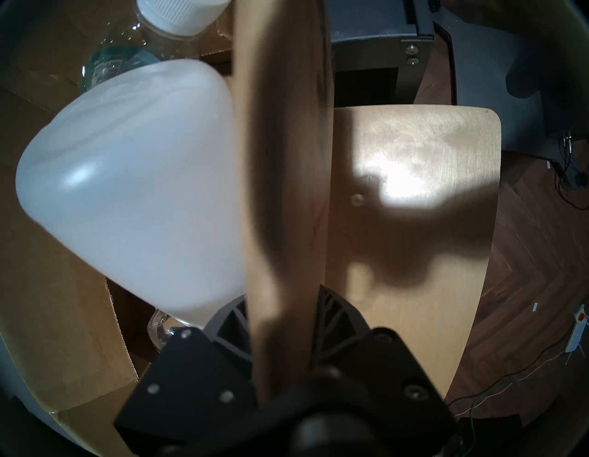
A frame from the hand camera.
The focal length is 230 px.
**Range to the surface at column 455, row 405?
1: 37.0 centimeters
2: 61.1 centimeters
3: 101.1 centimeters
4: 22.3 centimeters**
3

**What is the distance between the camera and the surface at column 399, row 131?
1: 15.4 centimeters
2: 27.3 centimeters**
2

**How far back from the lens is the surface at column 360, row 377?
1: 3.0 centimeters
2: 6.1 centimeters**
2

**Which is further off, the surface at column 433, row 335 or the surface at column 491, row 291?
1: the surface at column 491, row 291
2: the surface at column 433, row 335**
1

